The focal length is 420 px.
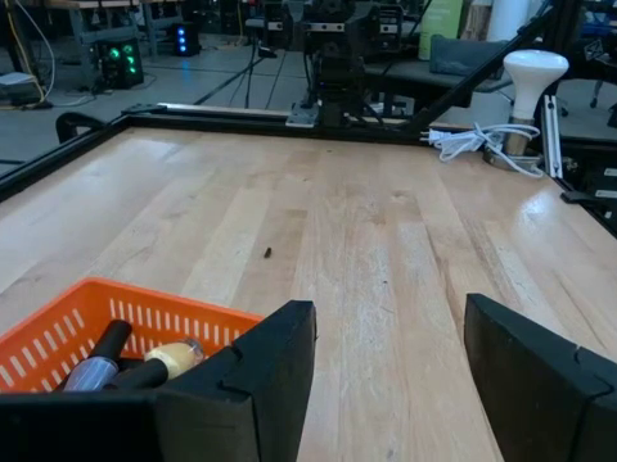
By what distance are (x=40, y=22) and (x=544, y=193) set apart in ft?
16.392

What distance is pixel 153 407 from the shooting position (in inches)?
1.44

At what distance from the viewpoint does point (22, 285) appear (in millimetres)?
377

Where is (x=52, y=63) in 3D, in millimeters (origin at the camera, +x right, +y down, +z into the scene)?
(-2471, -1627, 4290)

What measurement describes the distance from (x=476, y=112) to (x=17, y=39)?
4675 mm

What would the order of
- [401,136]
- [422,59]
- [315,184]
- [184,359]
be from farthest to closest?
[422,59] > [401,136] > [315,184] > [184,359]

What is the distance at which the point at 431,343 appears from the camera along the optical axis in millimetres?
316

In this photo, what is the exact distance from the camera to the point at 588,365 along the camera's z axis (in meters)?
0.063

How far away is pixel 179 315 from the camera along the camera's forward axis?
0.274 m

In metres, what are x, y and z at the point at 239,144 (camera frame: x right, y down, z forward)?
(-0.113, -0.145, 0.712)

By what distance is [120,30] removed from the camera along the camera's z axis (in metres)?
4.371

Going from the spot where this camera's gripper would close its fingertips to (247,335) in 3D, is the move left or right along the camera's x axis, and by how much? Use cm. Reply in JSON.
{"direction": "left", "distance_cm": 3.3}

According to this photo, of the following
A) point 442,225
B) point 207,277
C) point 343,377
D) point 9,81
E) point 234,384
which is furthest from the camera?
point 9,81

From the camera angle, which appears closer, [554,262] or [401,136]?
[554,262]

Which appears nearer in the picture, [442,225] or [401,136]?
[442,225]

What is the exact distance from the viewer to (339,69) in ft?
2.259

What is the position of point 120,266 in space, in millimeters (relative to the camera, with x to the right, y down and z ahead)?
(-173, 33, 404)

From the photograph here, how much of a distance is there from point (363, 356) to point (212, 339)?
0.109m

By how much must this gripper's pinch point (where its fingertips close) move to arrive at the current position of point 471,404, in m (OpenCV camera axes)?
(0.087, 0.096, 0.158)

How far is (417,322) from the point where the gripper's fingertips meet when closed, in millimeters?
245

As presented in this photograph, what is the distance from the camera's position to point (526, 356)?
0.071 metres

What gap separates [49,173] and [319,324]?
1.491 feet

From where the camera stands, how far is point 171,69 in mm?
4895

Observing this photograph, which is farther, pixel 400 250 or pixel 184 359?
pixel 400 250

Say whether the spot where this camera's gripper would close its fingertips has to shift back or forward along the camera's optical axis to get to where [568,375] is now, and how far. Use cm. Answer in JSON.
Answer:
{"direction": "back", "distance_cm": 4.8}

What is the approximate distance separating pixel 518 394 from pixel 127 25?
5512mm

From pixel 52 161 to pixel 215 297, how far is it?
0.380 meters
